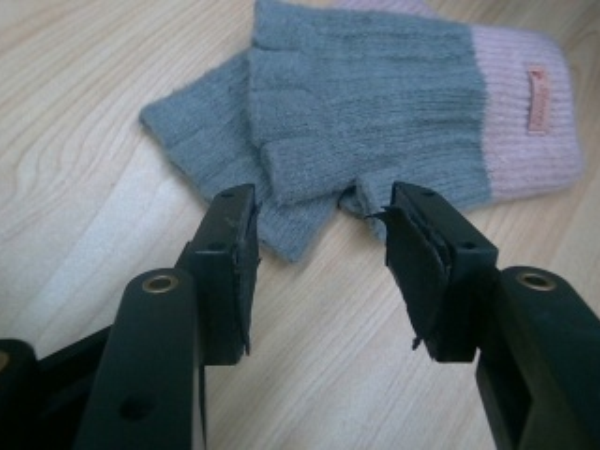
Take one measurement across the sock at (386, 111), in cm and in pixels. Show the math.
Physical span: about 15.4 cm
Opposite edges: (250, 100), (575, 128)
Apparent span = sqrt((575 - 250)^2 + (128 - 100)^2) = 326 px
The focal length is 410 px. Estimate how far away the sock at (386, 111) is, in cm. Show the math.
Distance from the camera = focal length * physical span / apparent span = 410 * 15.4 / 326 = 19.4 cm
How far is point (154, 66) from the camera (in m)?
0.19
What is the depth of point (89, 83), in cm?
18.2
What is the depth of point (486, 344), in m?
0.08
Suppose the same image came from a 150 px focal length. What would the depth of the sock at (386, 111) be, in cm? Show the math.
Distance from the camera = focal length * physical span / apparent span = 150 * 15.4 / 326 = 7.1 cm
